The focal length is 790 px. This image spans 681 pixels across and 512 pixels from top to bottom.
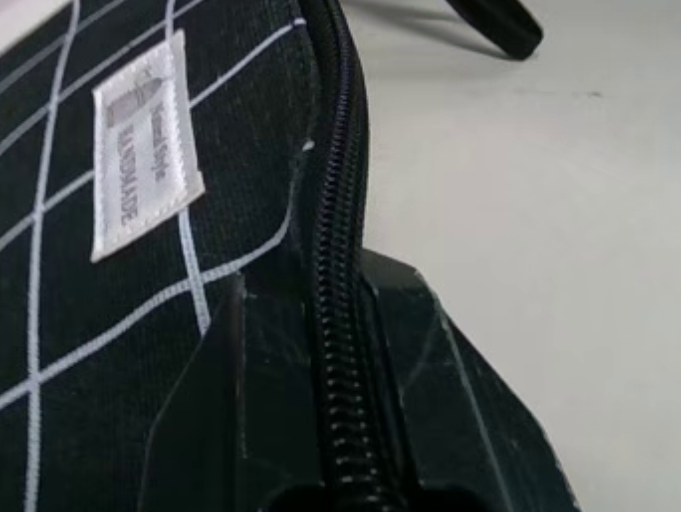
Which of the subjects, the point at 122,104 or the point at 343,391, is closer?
the point at 343,391

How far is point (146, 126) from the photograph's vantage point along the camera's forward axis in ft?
0.518

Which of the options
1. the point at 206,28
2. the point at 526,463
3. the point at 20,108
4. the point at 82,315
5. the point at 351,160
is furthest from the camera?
the point at 20,108

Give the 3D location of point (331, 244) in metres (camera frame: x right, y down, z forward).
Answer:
(-0.001, -0.001, 0.085)

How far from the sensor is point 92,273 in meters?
0.140

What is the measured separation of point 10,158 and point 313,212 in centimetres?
12.6

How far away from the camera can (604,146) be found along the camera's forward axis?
19.6 cm

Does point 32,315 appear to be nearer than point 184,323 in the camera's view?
No

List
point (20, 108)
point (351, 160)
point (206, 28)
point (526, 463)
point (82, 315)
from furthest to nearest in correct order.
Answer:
1. point (20, 108)
2. point (206, 28)
3. point (82, 315)
4. point (351, 160)
5. point (526, 463)

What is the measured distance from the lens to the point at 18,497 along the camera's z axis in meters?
0.121

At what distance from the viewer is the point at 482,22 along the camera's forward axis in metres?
0.208

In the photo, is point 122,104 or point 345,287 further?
point 122,104

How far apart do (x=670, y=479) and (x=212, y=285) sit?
3.43 inches

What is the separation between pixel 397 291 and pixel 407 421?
17mm

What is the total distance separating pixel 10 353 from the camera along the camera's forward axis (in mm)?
142

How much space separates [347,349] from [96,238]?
0.283ft

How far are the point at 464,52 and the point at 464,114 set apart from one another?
2.6 cm

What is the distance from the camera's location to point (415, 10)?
24.2cm

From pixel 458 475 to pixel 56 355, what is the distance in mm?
91

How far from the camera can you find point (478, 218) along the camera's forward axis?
187mm

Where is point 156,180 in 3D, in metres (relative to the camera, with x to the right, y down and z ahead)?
(-0.034, -0.014, 0.144)

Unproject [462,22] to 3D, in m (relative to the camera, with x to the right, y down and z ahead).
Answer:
(0.036, -0.069, 0.235)

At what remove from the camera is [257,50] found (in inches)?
5.75
